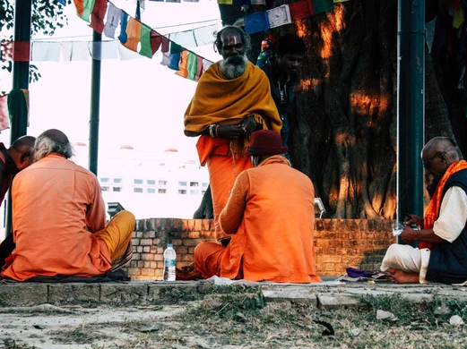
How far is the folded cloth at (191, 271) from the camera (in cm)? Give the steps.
Edge pixels: (175, 274), (201, 274)
Actual size ≈ 21.3 cm
Apparent size = 201 - 175 = 26 px
Focal length ≈ 800 px
Distance = focal length · actual size / apparent size = 800 · 21.3 / 26 = 655.4 cm
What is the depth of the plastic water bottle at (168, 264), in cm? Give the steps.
Edge pixels: (169, 243), (169, 281)
Actual size ≈ 34.1 cm
Apparent size = 281 - 243 = 38 px
Distance = focal length · actual size / apparent size = 800 · 34.1 / 38 = 717.9 cm
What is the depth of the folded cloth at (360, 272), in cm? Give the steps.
Edge pixels: (345, 270), (371, 276)
Actual size ≈ 21.8 cm
Apparent size = √((371 - 345)² + (276 - 270)²) = 27 px
Distance = focal length · actual size / apparent size = 800 · 21.8 / 27 = 645.9 cm
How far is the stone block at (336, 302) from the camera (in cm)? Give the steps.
Edge pixels: (317, 301), (359, 301)
Actual size ≈ 23.6 cm
Apparent size = 359 - 317 = 42 px
Distance = focal length · actual size / apparent size = 800 · 23.6 / 42 = 449.5 cm
